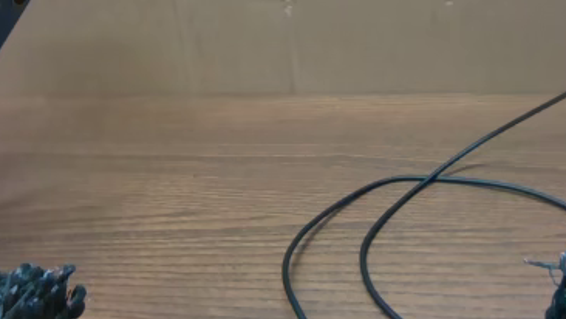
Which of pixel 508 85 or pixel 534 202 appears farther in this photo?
pixel 508 85

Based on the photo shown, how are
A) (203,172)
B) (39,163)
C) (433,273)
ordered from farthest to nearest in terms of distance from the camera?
(39,163) → (203,172) → (433,273)

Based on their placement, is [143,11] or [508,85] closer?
[508,85]

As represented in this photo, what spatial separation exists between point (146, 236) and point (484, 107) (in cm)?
38.6

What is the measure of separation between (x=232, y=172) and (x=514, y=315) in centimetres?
28.5

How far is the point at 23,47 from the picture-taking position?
2.410 feet

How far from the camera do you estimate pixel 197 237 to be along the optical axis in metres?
0.42

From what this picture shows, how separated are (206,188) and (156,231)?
69 mm

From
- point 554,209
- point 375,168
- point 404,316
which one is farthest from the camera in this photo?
point 375,168

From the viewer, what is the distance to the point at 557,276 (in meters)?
0.34

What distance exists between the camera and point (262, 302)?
35.6 cm

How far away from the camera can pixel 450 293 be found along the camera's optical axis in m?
0.34

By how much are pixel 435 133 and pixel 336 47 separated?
0.570 ft

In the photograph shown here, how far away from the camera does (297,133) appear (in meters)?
0.56

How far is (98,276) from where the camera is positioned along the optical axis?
1.313ft

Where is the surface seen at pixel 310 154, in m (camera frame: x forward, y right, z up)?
(0.521, 0.029, 0.006)

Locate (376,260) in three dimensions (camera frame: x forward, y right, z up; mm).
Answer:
(374, 69, -74)

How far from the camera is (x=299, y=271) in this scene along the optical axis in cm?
37.6

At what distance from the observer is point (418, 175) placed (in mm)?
462

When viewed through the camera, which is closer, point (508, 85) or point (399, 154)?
point (399, 154)

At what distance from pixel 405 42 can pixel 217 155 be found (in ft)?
0.86

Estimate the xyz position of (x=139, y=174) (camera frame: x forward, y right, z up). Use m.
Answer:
(0.526, -0.145, -0.014)

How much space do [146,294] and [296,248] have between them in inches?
4.48
